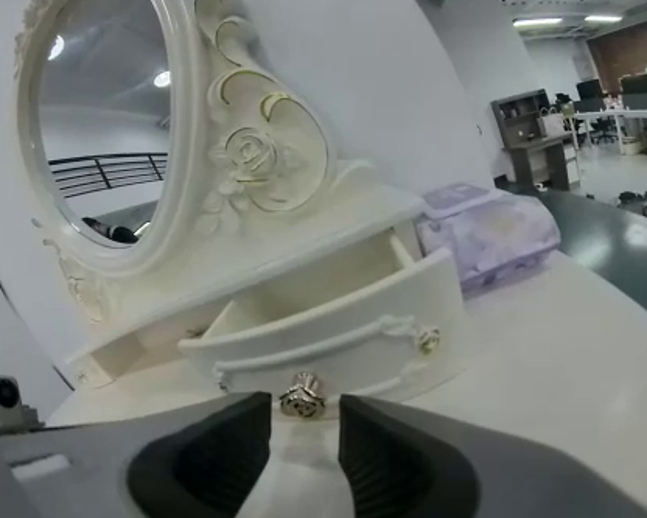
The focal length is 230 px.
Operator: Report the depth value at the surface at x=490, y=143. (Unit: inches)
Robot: Roughly 100.1 inches
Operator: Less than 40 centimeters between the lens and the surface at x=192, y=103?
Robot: Yes
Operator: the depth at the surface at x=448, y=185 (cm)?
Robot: Roughly 25.8 centimeters
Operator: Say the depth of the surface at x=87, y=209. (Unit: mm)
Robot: Roughly 2945 millimeters
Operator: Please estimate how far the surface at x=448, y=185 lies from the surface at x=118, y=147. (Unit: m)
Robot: Roughly 5.586 meters
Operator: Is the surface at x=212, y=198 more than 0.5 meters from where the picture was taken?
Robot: No
